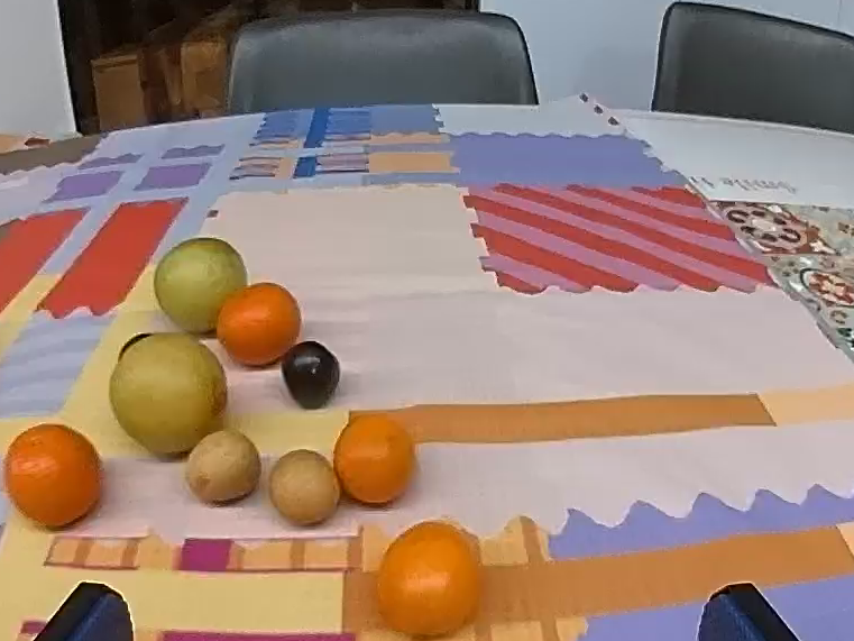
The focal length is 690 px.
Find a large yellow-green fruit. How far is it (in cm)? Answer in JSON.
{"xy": [167, 393], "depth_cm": 25.7}
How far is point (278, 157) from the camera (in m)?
0.597
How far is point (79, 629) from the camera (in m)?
0.089
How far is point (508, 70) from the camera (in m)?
0.784
